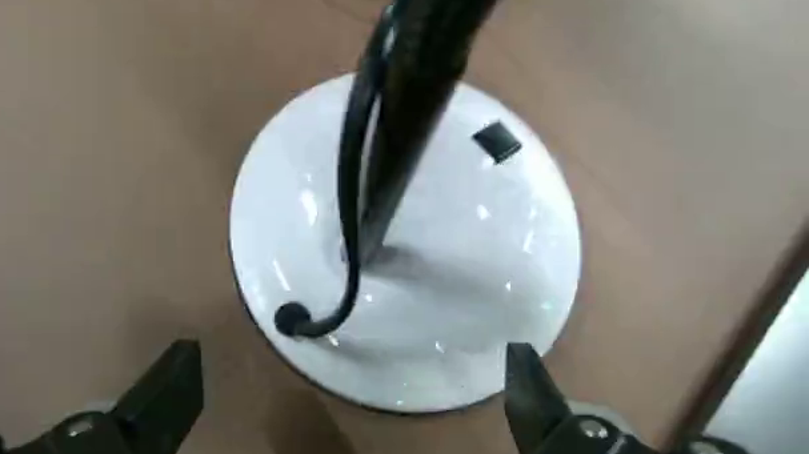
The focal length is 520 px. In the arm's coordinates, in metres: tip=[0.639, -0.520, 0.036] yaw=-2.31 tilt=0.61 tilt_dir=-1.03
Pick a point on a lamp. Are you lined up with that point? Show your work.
Lamp: pixel (357, 390)
Where the gripper would land, going straight down: (347, 361)
Gap right in the picture ≈ 0.004 m
Gap up in the picture ≈ -0.010 m
Picture right, in the arm's axes = (cos(yaw), sin(yaw)) = (cos(-2.31), sin(-2.31)) = (-0.674, -0.739)
Picture up, in the arm's axes = (-sin(yaw), cos(yaw)) = (0.739, -0.674)
Move = gap right · picture right + gap up · picture up = 0.004 · (-0.674, -0.739) + (-0.010) · (0.739, -0.674) = (-0.010, 0.004) m
Goal = tip + move = (0.639, -0.520) + (-0.010, 0.004) = (0.629, -0.516) m
Length of the move = √((-0.010)² + 0.004²) = 0.011 m
Lined up (within 0.02 m)? 0.011 < 0.02, so yes
